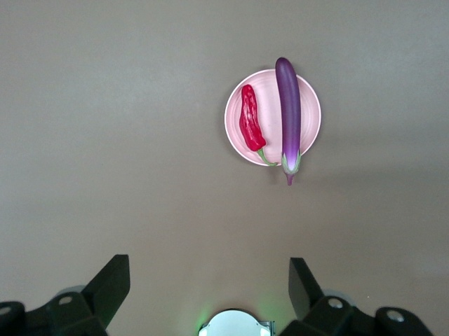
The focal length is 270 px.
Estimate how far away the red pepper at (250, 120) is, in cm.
56.2
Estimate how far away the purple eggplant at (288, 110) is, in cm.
52.4
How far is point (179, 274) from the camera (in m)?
0.692
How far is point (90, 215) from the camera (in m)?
0.668
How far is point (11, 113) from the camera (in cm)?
61.8
